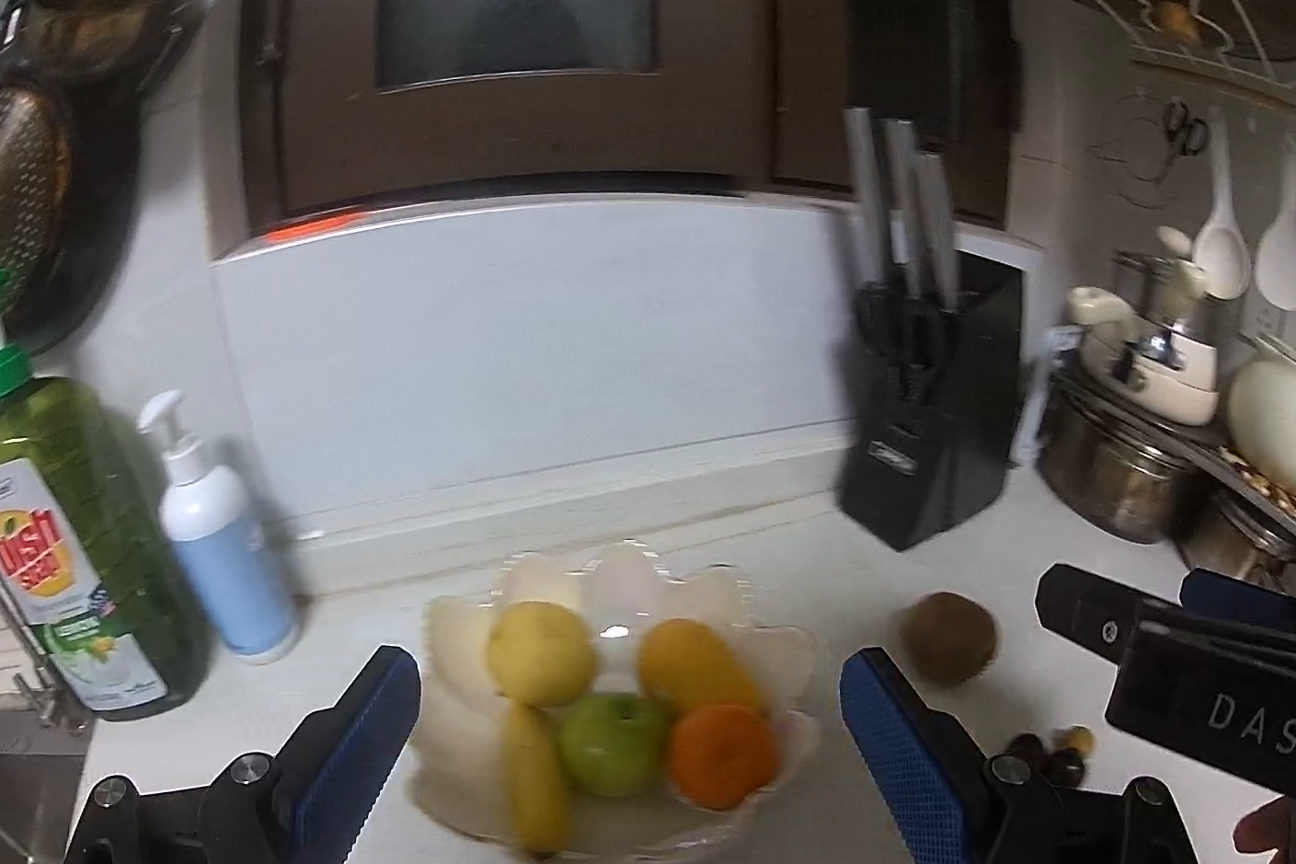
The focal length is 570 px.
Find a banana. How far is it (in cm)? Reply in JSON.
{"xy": [535, 780], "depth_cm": 22.2}
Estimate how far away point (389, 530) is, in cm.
37.3
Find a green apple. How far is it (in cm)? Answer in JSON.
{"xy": [615, 743], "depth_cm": 22.7}
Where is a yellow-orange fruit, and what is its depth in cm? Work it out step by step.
Position in the image: (695, 665)
Endpoints: (636, 670), (742, 661)
Span in the image = √((742 - 636)² + (670 - 661)²) = 106 px
Actual span ≈ 5.4 cm
Distance = focal length · actual span / span in the image = 570 · 5.4 / 106 = 29.0 cm
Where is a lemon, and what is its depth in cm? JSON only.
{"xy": [542, 653], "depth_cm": 26.3}
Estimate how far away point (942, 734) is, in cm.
7.7
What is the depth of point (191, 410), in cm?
28.5
